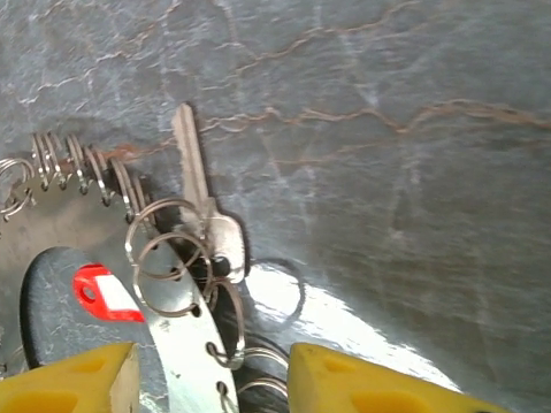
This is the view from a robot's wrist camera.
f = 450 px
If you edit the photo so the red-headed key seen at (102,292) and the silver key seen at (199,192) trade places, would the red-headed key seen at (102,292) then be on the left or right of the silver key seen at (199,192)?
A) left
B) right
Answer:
B)
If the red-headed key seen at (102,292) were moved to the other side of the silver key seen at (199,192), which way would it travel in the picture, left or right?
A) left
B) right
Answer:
B)
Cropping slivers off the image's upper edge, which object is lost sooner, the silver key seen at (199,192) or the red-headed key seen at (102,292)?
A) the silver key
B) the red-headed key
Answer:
A)
